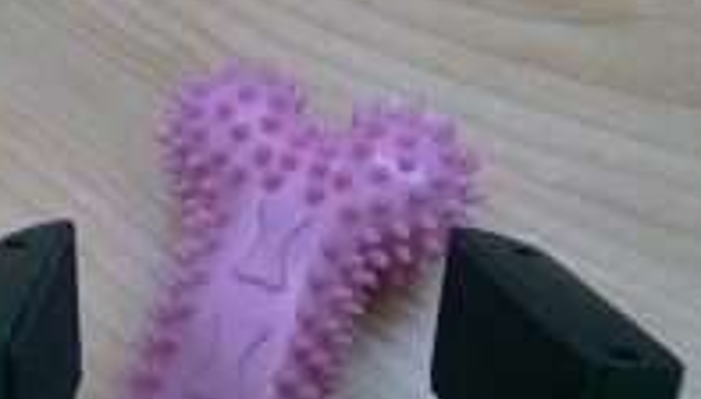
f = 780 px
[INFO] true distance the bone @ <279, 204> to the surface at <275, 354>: 2.5 cm
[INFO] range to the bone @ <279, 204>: 11.5 cm
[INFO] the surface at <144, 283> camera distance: 15.2 cm
